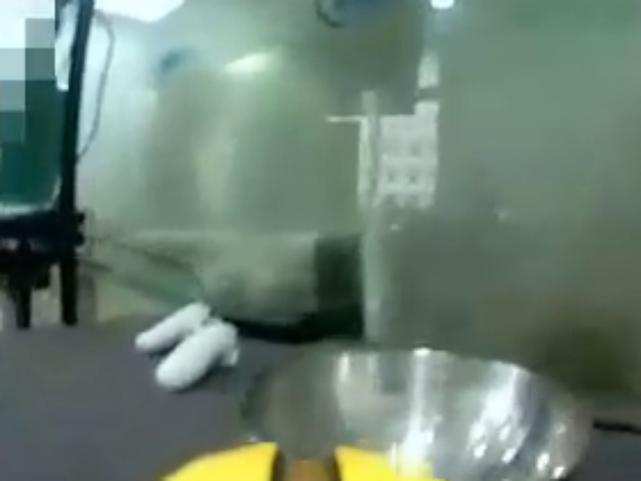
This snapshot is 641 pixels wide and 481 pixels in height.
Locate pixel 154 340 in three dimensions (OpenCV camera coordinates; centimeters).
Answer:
(-21.0, 12.8, 58.0)

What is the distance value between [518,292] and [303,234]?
383 millimetres

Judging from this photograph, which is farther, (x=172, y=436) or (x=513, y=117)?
(x=513, y=117)

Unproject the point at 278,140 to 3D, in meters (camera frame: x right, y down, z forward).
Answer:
(-0.075, -0.177, 0.843)

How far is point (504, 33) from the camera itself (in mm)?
537

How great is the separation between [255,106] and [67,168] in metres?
0.376

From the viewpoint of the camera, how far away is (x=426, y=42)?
24.35 inches

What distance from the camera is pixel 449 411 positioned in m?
0.320

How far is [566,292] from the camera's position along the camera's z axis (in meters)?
0.513

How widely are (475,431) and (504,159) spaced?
369mm

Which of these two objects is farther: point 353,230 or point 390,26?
point 353,230

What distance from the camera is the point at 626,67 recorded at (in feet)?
1.426

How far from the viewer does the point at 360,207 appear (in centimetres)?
73.0

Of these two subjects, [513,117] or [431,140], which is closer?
[513,117]

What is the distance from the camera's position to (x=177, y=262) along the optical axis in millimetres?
1107

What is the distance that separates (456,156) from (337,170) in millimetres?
210

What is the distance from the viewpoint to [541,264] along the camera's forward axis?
0.535 metres

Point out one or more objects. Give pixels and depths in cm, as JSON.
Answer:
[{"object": "stainless steel bowl", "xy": [420, 424], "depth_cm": 31.8}]
